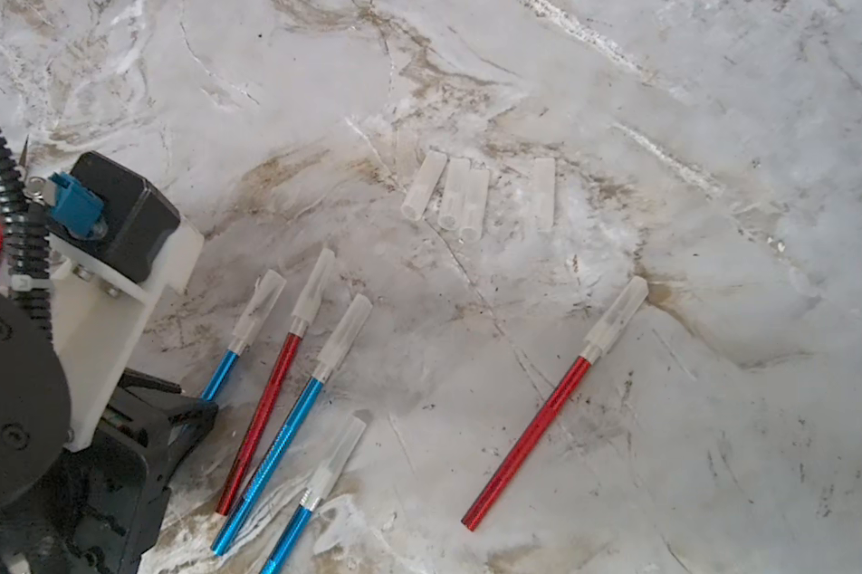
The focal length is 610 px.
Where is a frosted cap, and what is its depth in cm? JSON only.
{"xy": [605, 333], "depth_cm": 29.5}
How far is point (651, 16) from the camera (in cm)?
36.0
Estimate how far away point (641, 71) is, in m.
0.349
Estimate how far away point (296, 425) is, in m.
0.312
